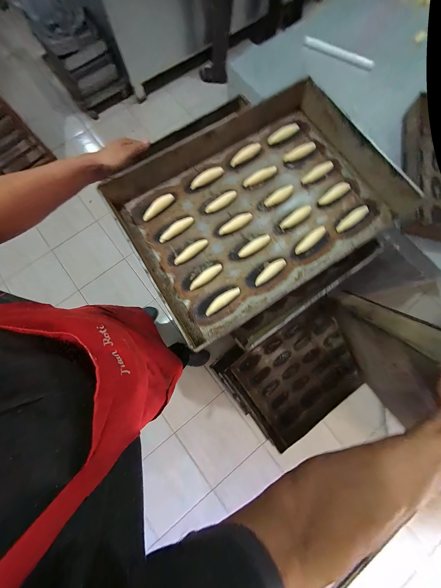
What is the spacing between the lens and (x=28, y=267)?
147.0cm

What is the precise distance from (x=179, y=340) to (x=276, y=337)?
0.708 meters

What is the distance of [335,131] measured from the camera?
450 mm

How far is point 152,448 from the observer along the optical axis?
48.80 inches

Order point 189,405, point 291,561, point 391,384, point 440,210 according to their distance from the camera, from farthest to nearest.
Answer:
point 189,405
point 391,384
point 440,210
point 291,561

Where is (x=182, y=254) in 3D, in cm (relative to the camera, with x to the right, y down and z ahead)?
(-7.4, -7.7, 39.6)

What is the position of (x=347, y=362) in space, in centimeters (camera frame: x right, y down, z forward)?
(52.4, 28.3, 82.6)

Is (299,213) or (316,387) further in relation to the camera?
(316,387)

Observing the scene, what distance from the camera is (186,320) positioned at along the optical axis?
0.389m

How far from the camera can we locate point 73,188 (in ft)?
1.291

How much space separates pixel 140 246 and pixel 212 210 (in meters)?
0.168

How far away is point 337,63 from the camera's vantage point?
79.9cm

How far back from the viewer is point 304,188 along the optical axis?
43.6 cm

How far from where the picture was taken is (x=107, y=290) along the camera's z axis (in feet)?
4.860

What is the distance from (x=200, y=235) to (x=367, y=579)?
8.120ft

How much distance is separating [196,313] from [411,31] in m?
1.498

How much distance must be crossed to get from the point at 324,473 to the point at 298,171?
1.772ft

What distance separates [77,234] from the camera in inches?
61.11

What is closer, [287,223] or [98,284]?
[287,223]

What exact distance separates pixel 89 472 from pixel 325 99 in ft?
2.384

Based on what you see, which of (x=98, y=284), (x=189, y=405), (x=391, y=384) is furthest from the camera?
(x=98, y=284)

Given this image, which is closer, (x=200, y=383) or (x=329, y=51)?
(x=329, y=51)

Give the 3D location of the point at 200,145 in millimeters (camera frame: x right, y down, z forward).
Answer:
(-44, -332, 448)
